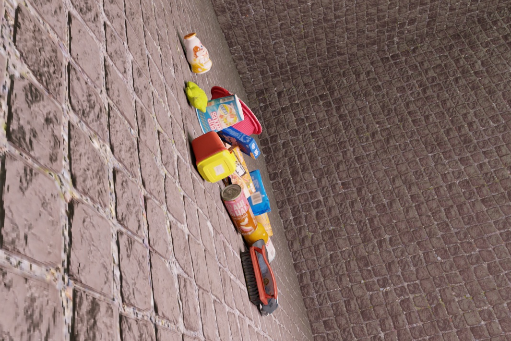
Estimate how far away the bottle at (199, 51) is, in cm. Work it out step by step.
Edges: (188, 33), (204, 73)
Real span: about 11.8 cm
Apparent span = sqrt((204 - 188)^2 + (73 - 33)^2) = 43 px
Focal length: about 440 px
Depth = focal length * real span / apparent span = 440 * 11.8 / 43 = 120.7 cm
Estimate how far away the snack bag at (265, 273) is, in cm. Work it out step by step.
Edges: (258, 240), (271, 313)
Real span: about 19.9 cm
Apparent span = sqrt((271 - 258)^2 + (313 - 240)^2) = 74 px
Depth = focal length * real span / apparent span = 440 * 19.9 / 74 = 118.3 cm
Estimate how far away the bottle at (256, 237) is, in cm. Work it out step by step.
Edges: (244, 235), (270, 262)
Real span: about 10.9 cm
Apparent span = sqrt((270 - 244)^2 + (262 - 235)^2) = 37 px
Depth = focal length * real span / apparent span = 440 * 10.9 / 37 = 129.6 cm
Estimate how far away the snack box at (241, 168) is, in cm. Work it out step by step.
Edges: (230, 146), (248, 196)
Real span: about 14.7 cm
Apparent span = sqrt((248 - 230)^2 + (196 - 146)^2) = 53 px
Depth = focal length * real span / apparent span = 440 * 14.7 / 53 = 122.0 cm
